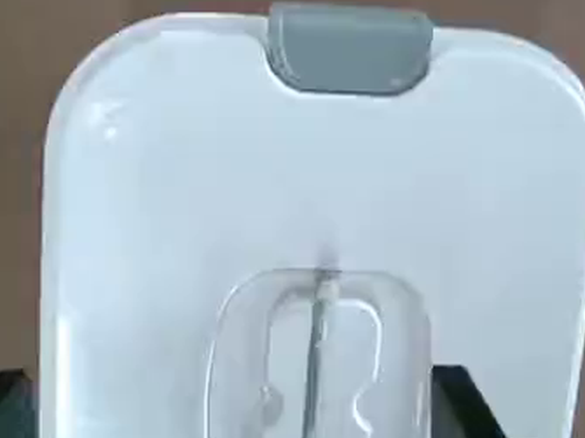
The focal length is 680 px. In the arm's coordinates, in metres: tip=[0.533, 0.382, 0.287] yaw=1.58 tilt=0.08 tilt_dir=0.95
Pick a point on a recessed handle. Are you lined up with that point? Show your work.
Recessed handle: pixel (323, 391)
Spot straight below the gripper: (234, 218)
Offset right in the image ≈ 0.037 m
Offset up in the image ≈ -0.079 m
Image right, in the arm's axes = (cos(yaw), sin(yaw)) = (cos(1.58), sin(1.58)) = (-0.009, 1.000)
Image up, in the arm's axes = (-sin(yaw), cos(yaw)) = (-1.000, -0.009)
Move = offset right * image right + offset up * image up = 0.037 * (-0.009, 1.000) + (-0.079) * (-1.000, -0.009) = (0.079, 0.038) m
Goal = tip + move = (0.533, 0.382) + (0.079, 0.038) = (0.612, 0.420) m
Length of the move = sqrt(0.079^2 + 0.038^2) = 0.088 m
Lined up (within 0.02 m)? 0.088 >= 0.02, so no
